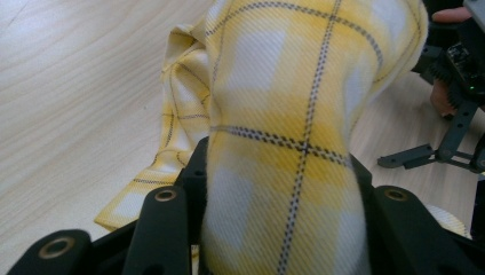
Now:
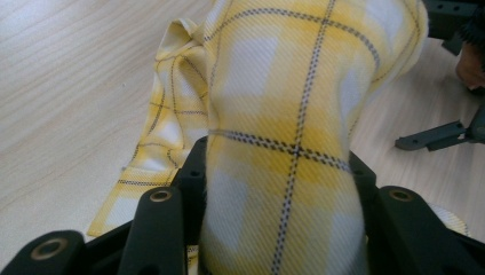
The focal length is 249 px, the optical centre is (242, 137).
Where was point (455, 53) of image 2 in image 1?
[431, 83]
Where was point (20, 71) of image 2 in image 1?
[58, 94]
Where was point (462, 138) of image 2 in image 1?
[433, 158]
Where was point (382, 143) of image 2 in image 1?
[367, 161]
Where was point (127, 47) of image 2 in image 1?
[148, 74]
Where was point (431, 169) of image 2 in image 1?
[409, 184]
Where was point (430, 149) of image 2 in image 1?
[406, 167]
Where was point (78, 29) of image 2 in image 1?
[106, 58]
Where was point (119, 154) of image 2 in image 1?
[141, 166]
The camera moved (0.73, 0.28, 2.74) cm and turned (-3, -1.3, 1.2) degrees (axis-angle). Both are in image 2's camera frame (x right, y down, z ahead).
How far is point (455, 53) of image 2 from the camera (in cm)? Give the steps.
In image 1: (431, 83)
Lens distortion: small
Without the rotation = (431, 83) rotated by (3, 1.3, -1.2) degrees = (441, 64)
Shift in x = 441 - 455 = -14 px
Pixels from centre = 441 - 242 = 199 px
Depth = (focal length * move right - pixels from centre * move ahead) / shift = (249 * 0.73 - 199 * 2.74) / (-14) = (181.77 - 545.26) / (-14) = -363.49 / (-14) = 26.0 cm
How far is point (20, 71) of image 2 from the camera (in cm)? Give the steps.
In image 1: (58, 94)
Lens distortion: small
Without the rotation = (58, 94) rotated by (3, 1.3, -1.2) degrees = (64, 85)
Shift in x = 64 - 20 = 44 px
Pixels from centre = 64 - 242 = -178 px
Depth = (focal length * move right - pixels from centre * move ahead) / shift = (249 * 0.73 - (-178) * 2.74) / 44 = (181.77 - (-487.72)) / 44 = 669.49 / 44 = 15.2 cm
